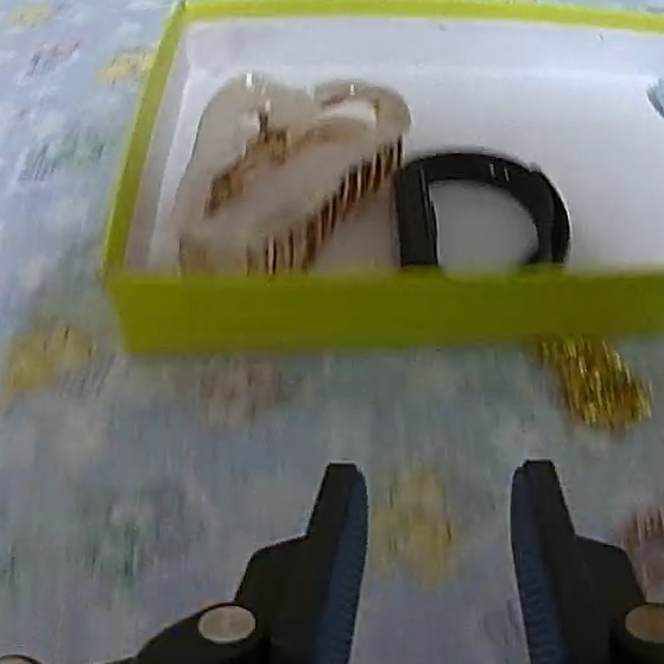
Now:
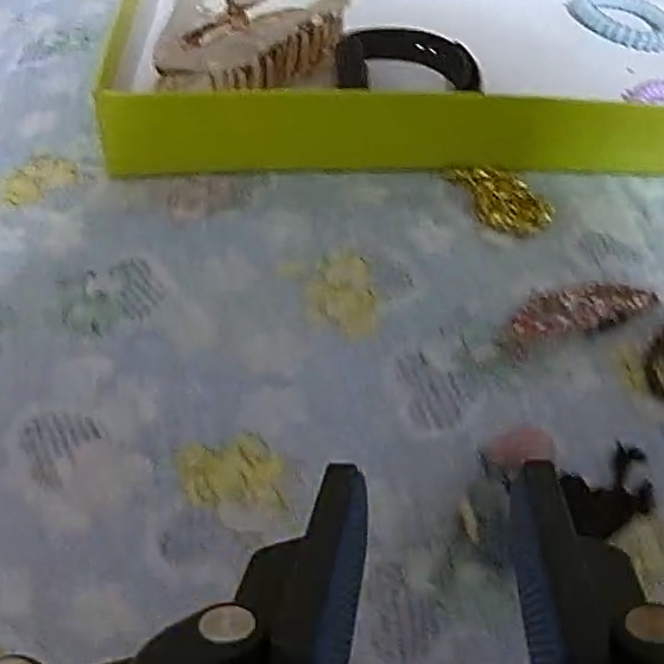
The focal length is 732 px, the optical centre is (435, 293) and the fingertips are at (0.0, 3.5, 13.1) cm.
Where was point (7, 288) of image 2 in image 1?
[20, 511]
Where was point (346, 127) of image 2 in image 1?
[411, 312]
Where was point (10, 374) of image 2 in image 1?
[33, 626]
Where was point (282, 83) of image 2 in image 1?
[332, 242]
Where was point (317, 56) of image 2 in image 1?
[373, 188]
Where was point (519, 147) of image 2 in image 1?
[614, 319]
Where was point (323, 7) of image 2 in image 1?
[380, 135]
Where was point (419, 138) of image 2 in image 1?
[498, 320]
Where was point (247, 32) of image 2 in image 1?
[289, 175]
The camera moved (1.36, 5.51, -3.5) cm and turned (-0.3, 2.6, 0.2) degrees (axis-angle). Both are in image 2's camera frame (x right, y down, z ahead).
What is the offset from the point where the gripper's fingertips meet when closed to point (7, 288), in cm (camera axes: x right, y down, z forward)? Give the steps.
In image 1: (20, 511)
Lens distortion: too large to triangulate
Depth ~ 18.6 cm
Right of the camera ~ -12.4 cm
Down from the camera ~ -0.2 cm
Offset = (right, down, depth) - fingertips = (-12.4, -0.2, 18.6) - (0.0, 3.5, 13.1) = (-12.4, -3.7, 5.5) cm
If I closed now, would that point be between the fingertips? no
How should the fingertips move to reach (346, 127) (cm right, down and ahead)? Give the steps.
In image 1: (411, 312)
Lens distortion: small
Corrected for the turn = (411, 312) rotated by (0.3, -2.6, -0.2) degrees = (378, 308)
Disparity in y = 308 - 127 = 181 px
Pixels from centre = 308 - 293 = 15 px
Depth = (focal length * move down - pixels from centre * move ahead) / disparity = (732 * 5.51 - 15 * (-3.5)) / 181 = (4033.32 - (-52.5)) / 181 = 4085.82 / 181 = 22.6 cm
Right of the camera = (x - centre x) * depth / focal length = (346 - 435) * 22.6 / 732 = -2.7 cm
Down from the camera = (y - centre y) * depth / focal length = (127 - 293) * 22.6 / 732 = -5.1 cm
Offset = (right, down, depth) - fingertips = (-2.7, -5.1, 22.6) - (0.0, 3.5, 13.1) = (-2.7, -8.6, 9.5) cm
If I closed now, would that point be between the fingertips? no
